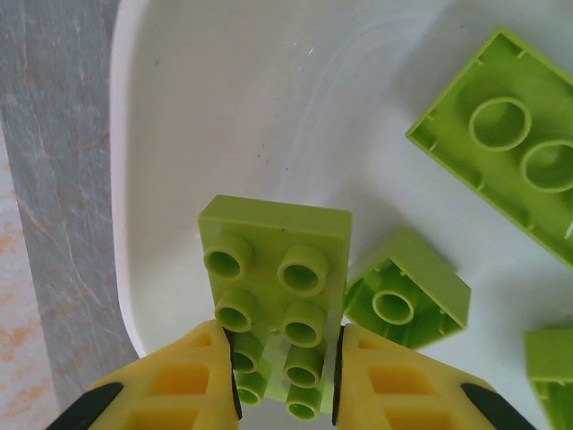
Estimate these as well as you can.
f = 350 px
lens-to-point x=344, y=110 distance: 4.3 in
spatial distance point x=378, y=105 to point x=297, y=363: 3.0 in
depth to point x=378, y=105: 4.1 in
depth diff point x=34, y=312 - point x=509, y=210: 10.7 in
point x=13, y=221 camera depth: 11.1 in
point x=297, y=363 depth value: 3.1 in
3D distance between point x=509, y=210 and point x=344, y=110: 2.2 in
